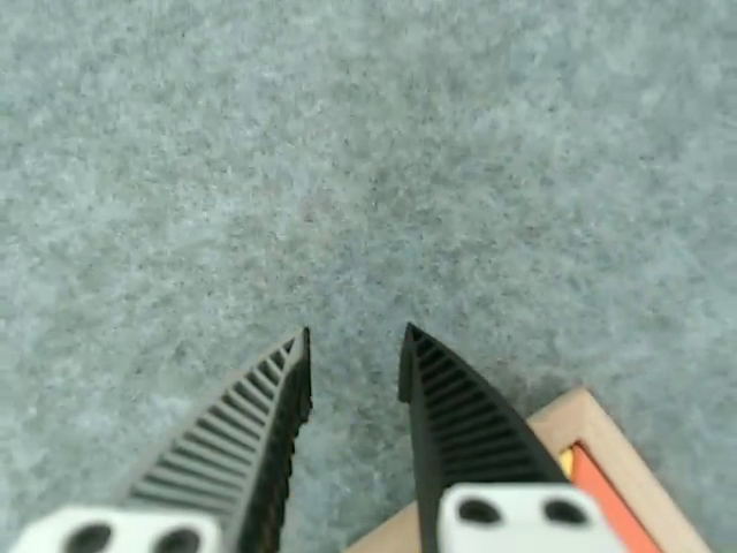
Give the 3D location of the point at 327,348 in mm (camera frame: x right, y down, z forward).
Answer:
(-8, 21, 144)

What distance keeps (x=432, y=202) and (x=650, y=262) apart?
0.064m

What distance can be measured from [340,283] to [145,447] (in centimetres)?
6.7

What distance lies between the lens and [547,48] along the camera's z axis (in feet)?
0.538

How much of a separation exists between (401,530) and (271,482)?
0.178 feet

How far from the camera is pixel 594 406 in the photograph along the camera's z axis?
0.440 ft

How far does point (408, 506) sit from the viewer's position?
0.134 m

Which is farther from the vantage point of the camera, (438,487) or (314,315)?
(314,315)

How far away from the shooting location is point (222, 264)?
14.9cm

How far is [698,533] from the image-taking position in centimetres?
13.6

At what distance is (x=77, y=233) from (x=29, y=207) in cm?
1.6

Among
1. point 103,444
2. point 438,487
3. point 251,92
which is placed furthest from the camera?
point 251,92

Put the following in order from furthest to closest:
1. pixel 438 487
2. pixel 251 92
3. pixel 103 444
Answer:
pixel 251 92 → pixel 103 444 → pixel 438 487

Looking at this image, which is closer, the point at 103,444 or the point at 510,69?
the point at 103,444

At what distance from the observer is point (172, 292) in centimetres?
14.7

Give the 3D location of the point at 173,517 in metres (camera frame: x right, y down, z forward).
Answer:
(-0.025, 0.033, 0.070)

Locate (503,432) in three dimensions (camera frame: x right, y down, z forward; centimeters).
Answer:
(2.5, 2.8, 9.0)

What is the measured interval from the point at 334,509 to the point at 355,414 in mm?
24

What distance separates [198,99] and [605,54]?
0.126m

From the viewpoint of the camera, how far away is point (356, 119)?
0.519 ft

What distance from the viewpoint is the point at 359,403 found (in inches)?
5.55

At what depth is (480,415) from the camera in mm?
95

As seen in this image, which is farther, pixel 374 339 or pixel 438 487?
pixel 374 339
